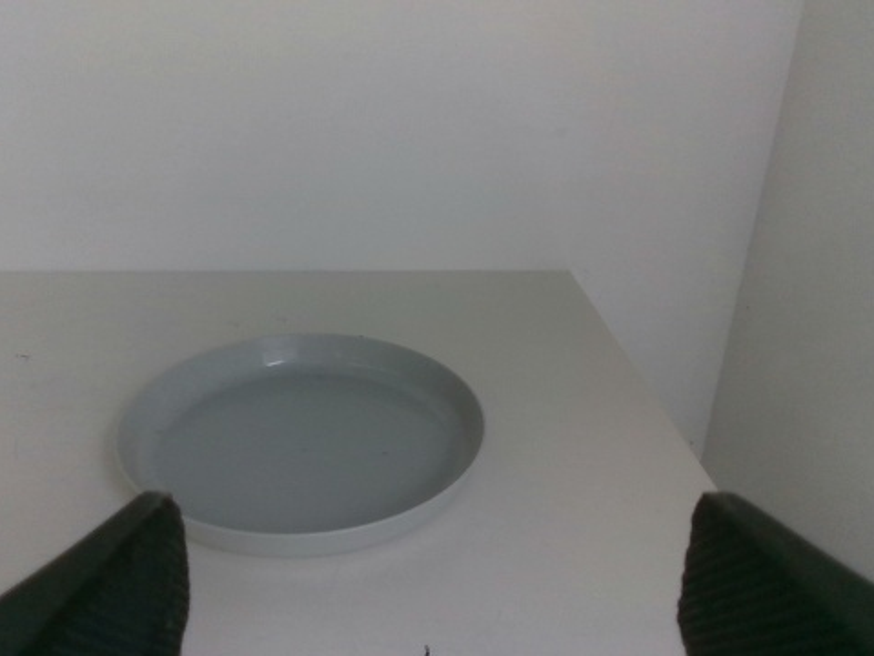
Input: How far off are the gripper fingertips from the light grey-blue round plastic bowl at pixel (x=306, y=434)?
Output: Around 32.6cm
